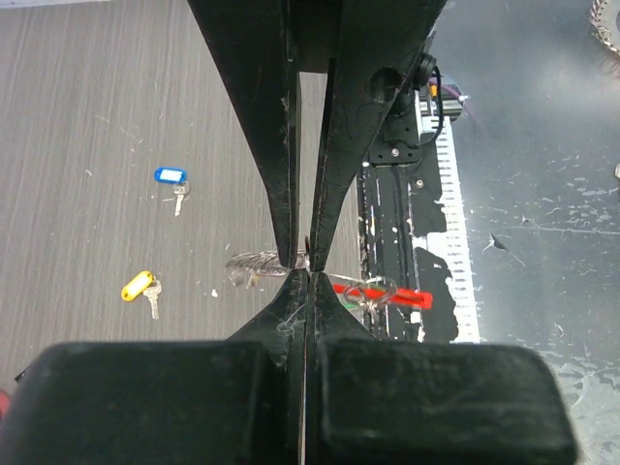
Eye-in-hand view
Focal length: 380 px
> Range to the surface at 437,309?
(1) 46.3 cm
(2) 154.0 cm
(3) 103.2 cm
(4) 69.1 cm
(1)
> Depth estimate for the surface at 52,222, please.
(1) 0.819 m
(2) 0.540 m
(2)
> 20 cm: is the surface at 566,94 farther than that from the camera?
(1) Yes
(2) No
(1)
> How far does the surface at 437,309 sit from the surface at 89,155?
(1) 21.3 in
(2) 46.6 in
(1)
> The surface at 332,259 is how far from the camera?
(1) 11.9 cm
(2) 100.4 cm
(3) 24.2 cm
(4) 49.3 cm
(4)
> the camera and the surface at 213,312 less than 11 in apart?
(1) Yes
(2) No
(2)
